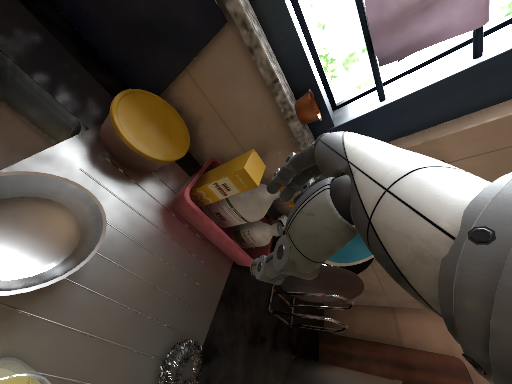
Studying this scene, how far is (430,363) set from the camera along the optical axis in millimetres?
558

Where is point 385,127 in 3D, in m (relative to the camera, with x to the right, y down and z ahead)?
(0.241, -0.120, 0.336)

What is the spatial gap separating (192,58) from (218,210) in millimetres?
286

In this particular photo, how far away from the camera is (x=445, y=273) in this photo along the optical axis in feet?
0.144

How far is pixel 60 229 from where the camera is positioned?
238 mm

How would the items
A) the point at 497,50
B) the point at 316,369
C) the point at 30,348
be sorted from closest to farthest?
the point at 30,348 → the point at 497,50 → the point at 316,369

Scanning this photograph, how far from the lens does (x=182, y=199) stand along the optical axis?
1.107 ft

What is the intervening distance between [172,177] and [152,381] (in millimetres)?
340

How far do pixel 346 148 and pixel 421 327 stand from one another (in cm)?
91.8

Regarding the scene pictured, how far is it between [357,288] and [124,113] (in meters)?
0.693

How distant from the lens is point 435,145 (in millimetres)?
302

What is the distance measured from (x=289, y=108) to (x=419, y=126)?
0.236 meters

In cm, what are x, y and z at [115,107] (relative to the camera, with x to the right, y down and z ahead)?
(-20.5, -12.3, 26.3)

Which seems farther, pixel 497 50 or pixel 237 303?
pixel 237 303

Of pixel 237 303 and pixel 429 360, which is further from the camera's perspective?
pixel 429 360

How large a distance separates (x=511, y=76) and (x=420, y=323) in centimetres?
78.0

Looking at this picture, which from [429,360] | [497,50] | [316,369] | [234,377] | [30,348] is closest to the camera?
[30,348]

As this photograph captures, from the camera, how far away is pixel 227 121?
0.368m

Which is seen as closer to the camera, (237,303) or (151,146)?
(151,146)

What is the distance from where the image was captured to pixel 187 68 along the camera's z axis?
0.320 meters

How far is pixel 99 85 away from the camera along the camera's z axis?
1.064ft

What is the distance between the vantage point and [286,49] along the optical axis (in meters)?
0.298

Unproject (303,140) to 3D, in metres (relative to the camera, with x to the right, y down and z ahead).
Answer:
(0.090, -0.097, 0.341)
